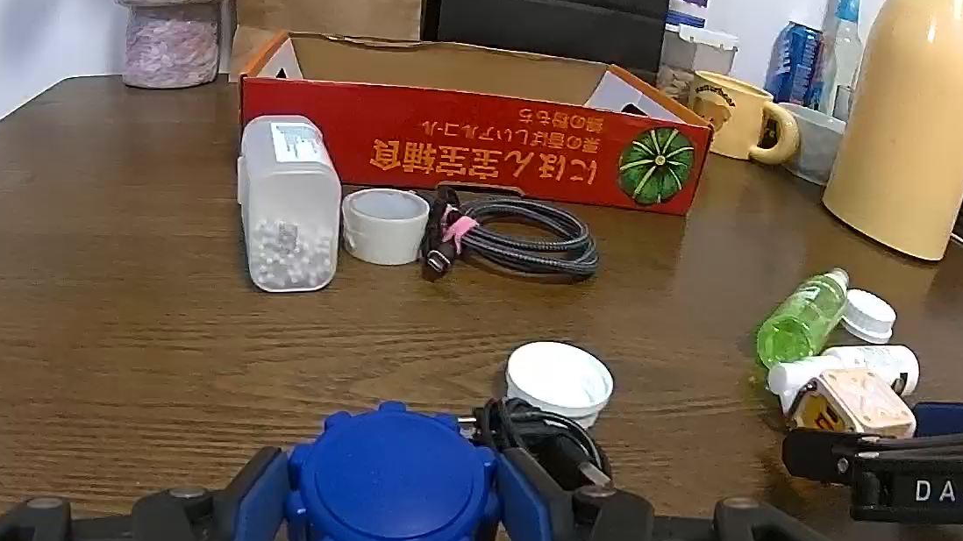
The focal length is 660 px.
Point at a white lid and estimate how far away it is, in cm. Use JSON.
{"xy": [552, 375], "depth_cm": 24.2}
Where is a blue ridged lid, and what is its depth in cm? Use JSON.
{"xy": [391, 502], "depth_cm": 13.1}
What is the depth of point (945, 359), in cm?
31.1
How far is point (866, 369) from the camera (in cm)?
23.3
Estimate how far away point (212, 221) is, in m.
0.368
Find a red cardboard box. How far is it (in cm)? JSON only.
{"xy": [406, 114], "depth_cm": 40.4}
